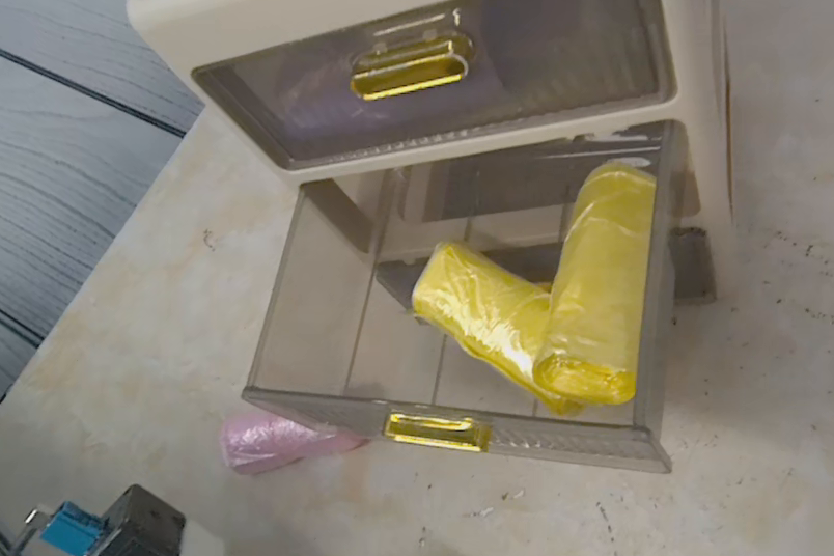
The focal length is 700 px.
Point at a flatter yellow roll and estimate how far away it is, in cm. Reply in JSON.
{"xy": [586, 369], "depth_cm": 27.6}
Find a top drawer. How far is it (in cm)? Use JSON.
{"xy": [545, 50], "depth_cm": 26.1}
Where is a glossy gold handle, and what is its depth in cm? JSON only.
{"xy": [413, 66], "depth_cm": 26.6}
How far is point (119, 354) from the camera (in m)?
0.575
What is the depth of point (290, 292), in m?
0.332
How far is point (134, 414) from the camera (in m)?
0.540
